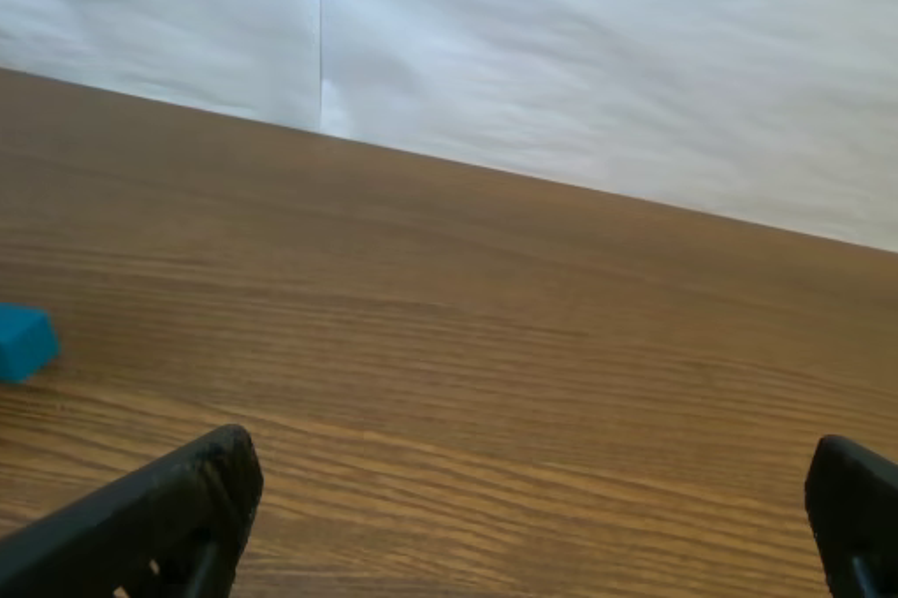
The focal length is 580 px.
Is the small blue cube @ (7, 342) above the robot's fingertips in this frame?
Yes.
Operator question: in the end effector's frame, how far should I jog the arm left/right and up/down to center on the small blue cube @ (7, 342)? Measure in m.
It's 0.257 m left and 0.081 m down.
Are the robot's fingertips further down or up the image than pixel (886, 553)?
The robot's fingertips are further up in the image.
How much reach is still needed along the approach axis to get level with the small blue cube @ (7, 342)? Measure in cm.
15.3 cm or so.
